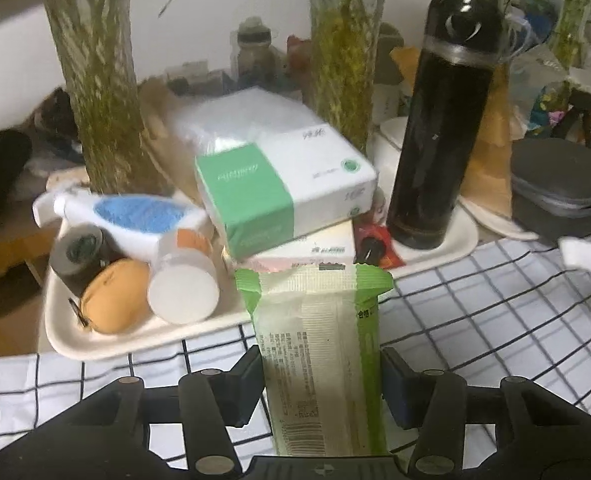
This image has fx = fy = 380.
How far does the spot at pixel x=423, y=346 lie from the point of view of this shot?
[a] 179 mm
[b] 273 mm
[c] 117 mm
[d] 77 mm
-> b
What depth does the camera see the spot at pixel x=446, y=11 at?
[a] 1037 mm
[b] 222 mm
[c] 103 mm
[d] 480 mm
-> b
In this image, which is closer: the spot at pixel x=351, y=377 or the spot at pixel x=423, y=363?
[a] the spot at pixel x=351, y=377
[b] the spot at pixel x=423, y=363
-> a
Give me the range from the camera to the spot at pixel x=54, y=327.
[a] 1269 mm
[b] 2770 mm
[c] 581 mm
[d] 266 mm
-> d
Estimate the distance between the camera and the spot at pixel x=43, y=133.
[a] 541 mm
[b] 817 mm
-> a
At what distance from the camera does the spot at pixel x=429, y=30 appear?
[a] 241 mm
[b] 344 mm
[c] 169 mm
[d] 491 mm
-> a
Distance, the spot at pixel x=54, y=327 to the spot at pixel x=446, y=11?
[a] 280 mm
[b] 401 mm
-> b
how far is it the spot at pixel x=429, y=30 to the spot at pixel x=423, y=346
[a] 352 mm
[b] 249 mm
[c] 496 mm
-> b
